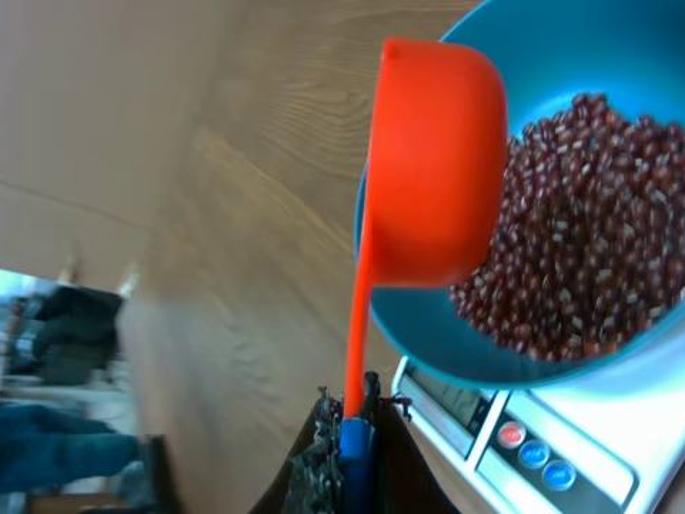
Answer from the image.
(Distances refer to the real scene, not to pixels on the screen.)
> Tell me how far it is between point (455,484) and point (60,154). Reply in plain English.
Close to 81.8 centimetres.
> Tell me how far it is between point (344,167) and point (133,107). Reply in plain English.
Close to 55.0 centimetres.
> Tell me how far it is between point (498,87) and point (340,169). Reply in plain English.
Close to 36.1 centimetres.
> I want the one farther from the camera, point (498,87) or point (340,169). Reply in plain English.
Looks like point (340,169).
